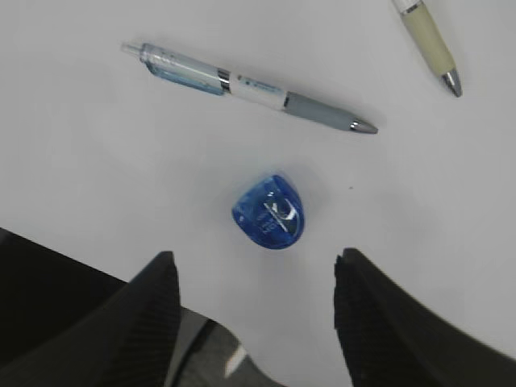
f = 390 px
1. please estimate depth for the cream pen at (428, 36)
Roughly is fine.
~21 centimeters
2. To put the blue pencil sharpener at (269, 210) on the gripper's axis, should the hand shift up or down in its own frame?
down
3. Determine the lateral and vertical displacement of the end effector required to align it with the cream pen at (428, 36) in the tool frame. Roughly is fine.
right by 9 centimeters, up by 5 centimeters
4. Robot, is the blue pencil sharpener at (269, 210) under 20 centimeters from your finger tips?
yep
